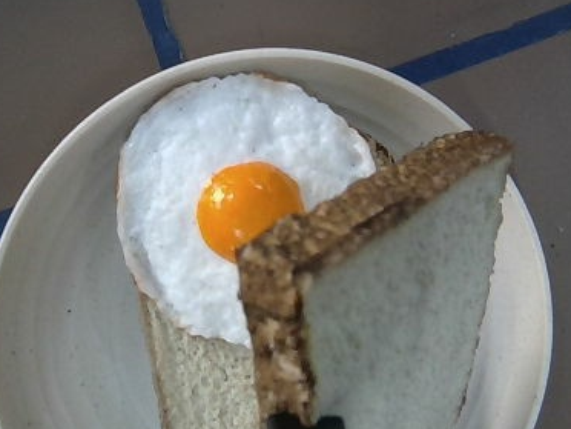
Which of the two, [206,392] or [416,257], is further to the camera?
[206,392]

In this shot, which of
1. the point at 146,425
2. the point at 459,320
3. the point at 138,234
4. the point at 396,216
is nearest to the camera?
the point at 396,216

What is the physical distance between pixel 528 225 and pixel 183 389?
134mm

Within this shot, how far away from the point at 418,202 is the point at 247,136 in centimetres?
8.5

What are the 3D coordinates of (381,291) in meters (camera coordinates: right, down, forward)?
(0.022, 0.018, 0.165)

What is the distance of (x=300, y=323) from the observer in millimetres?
145

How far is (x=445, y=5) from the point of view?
275 millimetres

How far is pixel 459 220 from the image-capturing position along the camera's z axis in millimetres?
187

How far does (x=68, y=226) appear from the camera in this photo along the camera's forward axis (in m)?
0.243

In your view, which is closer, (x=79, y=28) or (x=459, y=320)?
(x=459, y=320)

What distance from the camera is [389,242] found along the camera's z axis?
0.535 feet

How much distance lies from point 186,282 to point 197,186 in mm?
32

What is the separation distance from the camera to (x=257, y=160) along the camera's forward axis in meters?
0.239

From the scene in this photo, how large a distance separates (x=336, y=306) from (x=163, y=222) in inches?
3.95

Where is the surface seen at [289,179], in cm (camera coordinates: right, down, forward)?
(0.1, -1.2, 24.1)

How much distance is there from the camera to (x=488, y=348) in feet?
0.901

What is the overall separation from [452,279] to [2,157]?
0.161 metres

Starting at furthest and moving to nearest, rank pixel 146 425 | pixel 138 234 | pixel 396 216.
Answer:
pixel 146 425 → pixel 138 234 → pixel 396 216

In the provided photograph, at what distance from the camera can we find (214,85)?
0.778 feet

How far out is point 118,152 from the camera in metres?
0.242

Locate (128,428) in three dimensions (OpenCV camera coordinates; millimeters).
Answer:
(-57, 78, 259)

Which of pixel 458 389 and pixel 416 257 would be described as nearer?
pixel 416 257

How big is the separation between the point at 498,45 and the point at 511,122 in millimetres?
30
